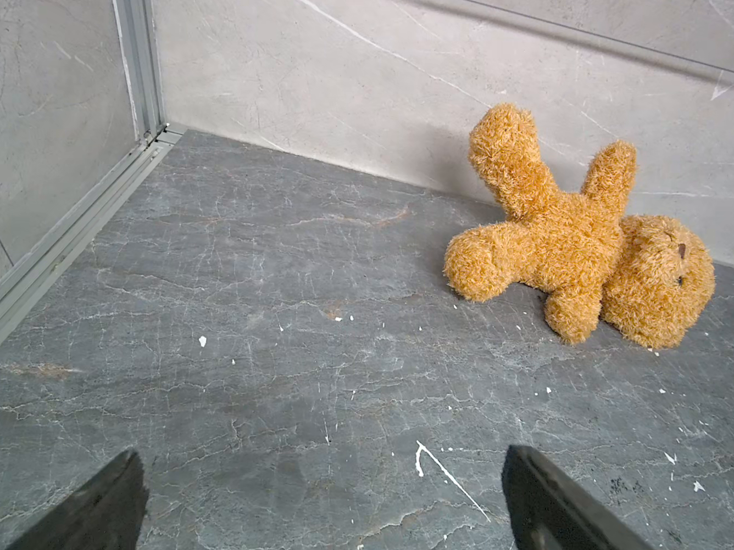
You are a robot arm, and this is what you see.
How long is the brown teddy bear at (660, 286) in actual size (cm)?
approximately 12.9 cm
